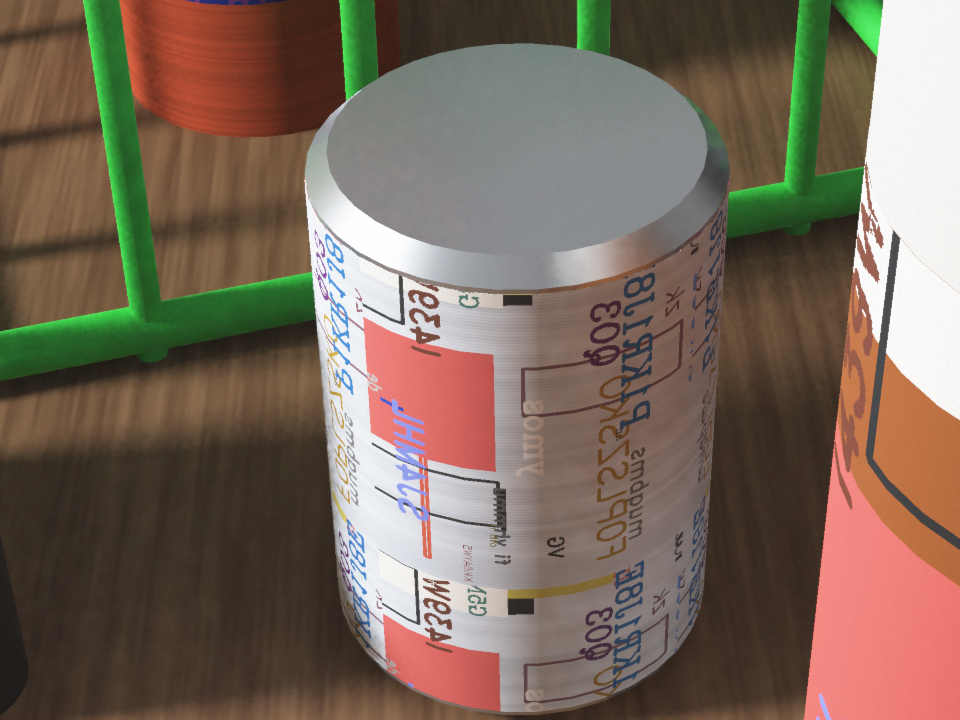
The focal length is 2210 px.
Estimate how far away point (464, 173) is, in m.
0.38
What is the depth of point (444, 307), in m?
0.36
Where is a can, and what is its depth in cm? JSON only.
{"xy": [519, 369], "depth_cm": 36.7}
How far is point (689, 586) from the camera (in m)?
0.43
